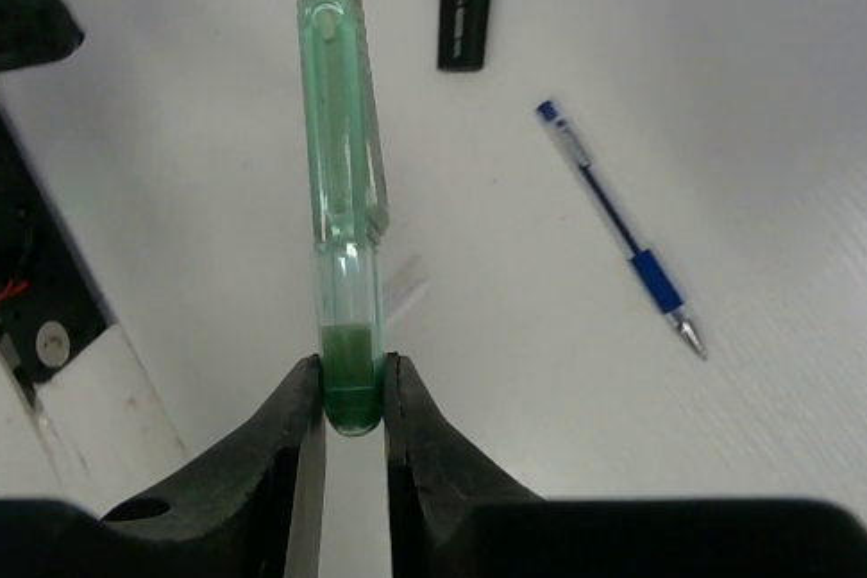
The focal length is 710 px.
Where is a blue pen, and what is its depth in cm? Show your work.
Position in the image: (655, 281)
Edge pixels: (542, 103), (705, 359)
Span in the image = sqrt((705 - 542)**2 + (359 - 103)**2) = 303 px
Actual span ~ 13.8 cm
Depth = focal length * actual span / span in the image = 710 * 13.8 / 303 = 32.3 cm
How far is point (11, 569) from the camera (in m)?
0.032
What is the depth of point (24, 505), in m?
0.034
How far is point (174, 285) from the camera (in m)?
0.431
